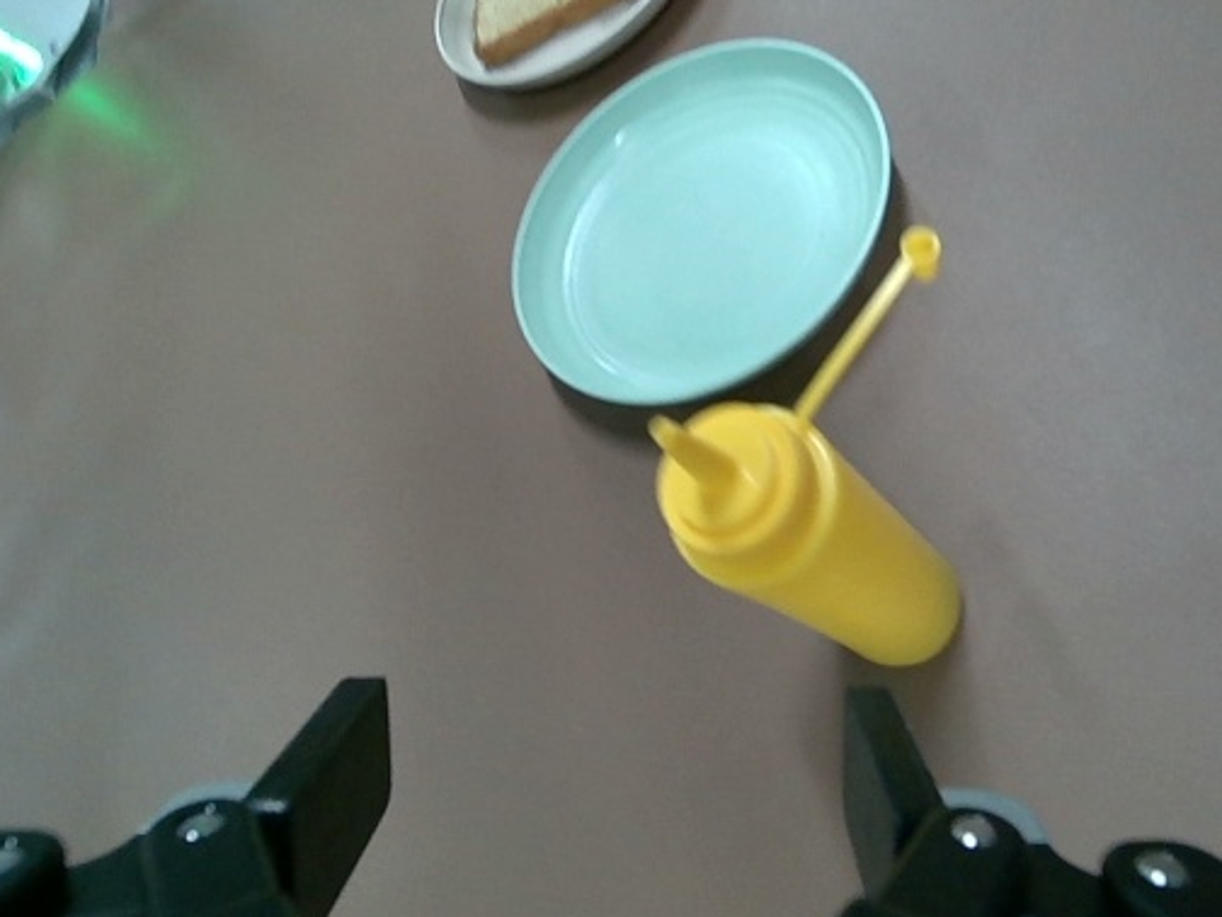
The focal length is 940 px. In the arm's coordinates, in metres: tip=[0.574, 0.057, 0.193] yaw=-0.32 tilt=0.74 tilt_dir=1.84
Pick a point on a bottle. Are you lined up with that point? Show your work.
Bottle: at (813, 530)
Spot straight below the gripper: (915, 780)
Offset right in the image ~ 0.016 m, ignoring height (the point only appears left of the landing spot because of the viewpoint)
Offset up in the image ~ 0.050 m
Image right, in the arm's axes = (cos(yaw), sin(yaw)) = (cos(-0.32), sin(-0.32)) = (0.949, -0.315)
Image up, in the arm's axes = (-sin(yaw), cos(yaw)) = (0.315, 0.949)
Move = offset right * image right + offset up * image up = 0.016 * (0.949, -0.315) + 0.050 * (0.315, 0.949) = (0.031, 0.042) m
New position = tip + move = (0.574, 0.057) + (0.031, 0.042) = (0.605, 0.099) m
Distance to move = sqrt(0.031**2 + 0.042**2) = 0.052 m
Lined up (within 0.02 m)? 0.052 >= 0.02, so no
